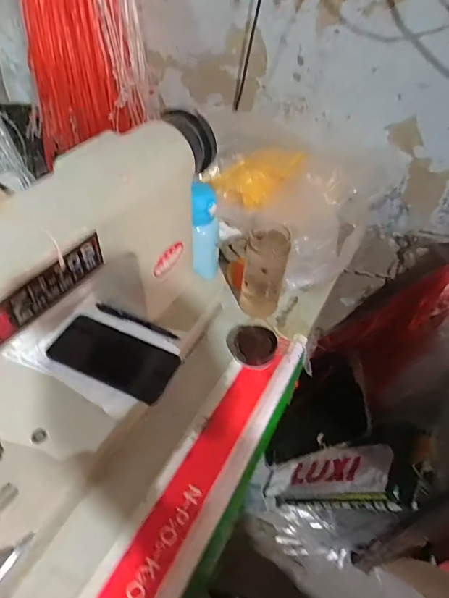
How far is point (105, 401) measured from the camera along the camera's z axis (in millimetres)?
494

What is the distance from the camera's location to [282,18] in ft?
2.510

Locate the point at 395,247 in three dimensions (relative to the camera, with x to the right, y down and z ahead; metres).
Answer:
(0.390, -0.118, 0.928)

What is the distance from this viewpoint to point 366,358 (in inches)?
40.42

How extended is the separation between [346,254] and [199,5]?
58.8cm

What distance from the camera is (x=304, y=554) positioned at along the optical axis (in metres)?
1.008

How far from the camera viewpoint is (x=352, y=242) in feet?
2.400

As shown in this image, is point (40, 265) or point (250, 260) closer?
point (40, 265)

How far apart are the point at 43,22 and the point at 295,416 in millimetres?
1061

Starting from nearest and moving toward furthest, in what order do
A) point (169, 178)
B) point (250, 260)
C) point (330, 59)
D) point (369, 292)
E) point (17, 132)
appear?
point (169, 178) → point (250, 260) → point (330, 59) → point (369, 292) → point (17, 132)

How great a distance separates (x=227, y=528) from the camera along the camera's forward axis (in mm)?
1043

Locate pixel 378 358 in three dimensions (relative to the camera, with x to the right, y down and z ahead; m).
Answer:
(0.356, 0.137, 0.945)

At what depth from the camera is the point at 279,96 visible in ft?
2.850

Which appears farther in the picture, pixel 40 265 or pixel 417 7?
pixel 417 7

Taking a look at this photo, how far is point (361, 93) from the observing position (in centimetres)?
79.2

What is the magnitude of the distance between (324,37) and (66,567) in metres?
0.913

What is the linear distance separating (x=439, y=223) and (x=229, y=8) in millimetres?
602

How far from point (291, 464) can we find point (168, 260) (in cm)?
78.6

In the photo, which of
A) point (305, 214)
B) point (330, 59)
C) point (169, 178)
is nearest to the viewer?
point (169, 178)

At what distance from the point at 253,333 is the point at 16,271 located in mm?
353

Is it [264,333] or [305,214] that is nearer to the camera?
[264,333]

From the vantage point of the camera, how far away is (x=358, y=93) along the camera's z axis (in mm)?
793

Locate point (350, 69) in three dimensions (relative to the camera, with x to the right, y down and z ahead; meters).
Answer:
(0.237, -0.433, 0.771)
